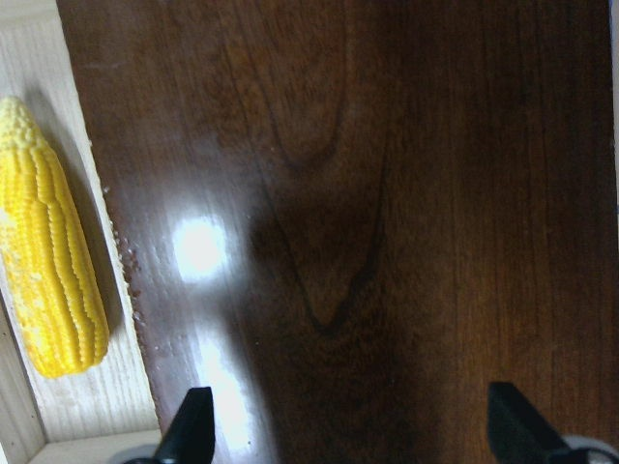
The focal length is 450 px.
Point (157, 330) appears at a camera distance of 0.234 metres.
The distance from point (39, 30) to point (200, 234) is 0.197 metres.
Point (263, 14) and point (55, 74) sit about 0.177 metres from each other.
